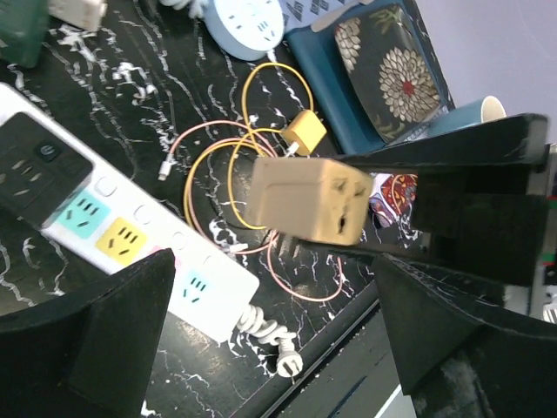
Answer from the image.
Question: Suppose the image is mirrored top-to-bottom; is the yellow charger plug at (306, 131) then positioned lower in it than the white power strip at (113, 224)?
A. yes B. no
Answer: A

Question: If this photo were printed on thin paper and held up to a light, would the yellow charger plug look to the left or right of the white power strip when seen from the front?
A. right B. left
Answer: A

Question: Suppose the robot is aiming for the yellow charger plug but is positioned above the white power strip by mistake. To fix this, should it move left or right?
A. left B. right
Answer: B

